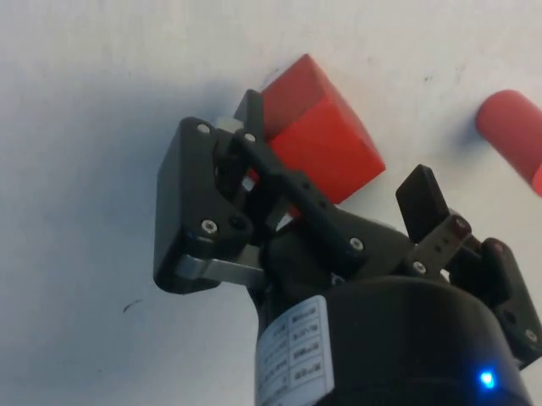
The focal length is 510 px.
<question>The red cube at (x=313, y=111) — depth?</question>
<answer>around 215 mm</answer>
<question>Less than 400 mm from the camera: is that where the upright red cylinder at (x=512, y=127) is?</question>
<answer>yep</answer>
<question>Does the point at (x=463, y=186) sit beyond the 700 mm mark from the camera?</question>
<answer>nope</answer>
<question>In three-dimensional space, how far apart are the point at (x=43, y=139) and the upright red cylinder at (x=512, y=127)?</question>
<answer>around 233 mm</answer>
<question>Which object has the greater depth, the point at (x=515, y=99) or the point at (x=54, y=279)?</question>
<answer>the point at (x=54, y=279)</answer>
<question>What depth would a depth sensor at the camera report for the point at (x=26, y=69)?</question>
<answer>around 238 mm</answer>
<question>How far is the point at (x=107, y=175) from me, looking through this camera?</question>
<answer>around 276 mm</answer>
